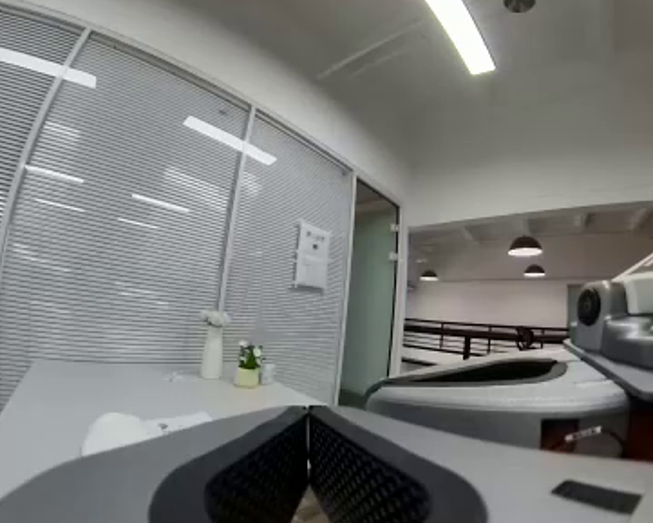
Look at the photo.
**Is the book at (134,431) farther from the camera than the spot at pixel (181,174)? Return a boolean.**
False

